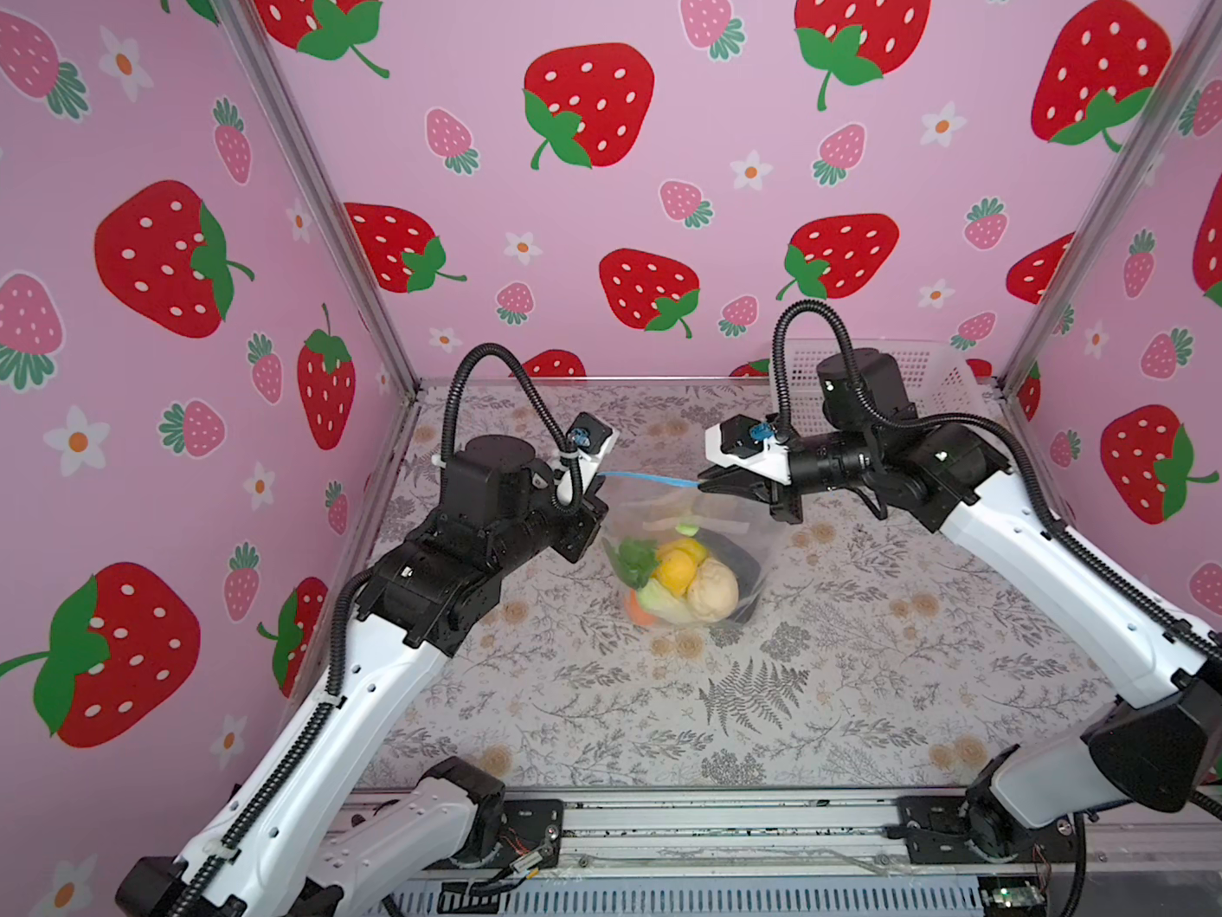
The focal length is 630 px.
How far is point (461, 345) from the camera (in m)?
1.213
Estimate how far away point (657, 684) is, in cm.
87.6
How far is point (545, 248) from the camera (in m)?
1.062
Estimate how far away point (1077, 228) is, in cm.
102.6
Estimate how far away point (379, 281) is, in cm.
109.7
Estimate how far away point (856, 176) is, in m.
0.963
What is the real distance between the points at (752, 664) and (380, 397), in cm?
83.9
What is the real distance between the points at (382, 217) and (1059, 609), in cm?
103.9
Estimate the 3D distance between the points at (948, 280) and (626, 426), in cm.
63.1
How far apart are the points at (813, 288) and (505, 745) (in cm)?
86.8
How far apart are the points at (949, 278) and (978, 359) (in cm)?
20.8
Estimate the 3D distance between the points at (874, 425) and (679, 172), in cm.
59.8
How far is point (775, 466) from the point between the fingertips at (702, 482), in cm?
9.6
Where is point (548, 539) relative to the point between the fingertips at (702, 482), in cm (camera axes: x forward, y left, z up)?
-8.4, 14.8, -4.8
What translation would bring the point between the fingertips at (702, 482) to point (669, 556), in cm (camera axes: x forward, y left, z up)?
15.8, 3.7, -10.8
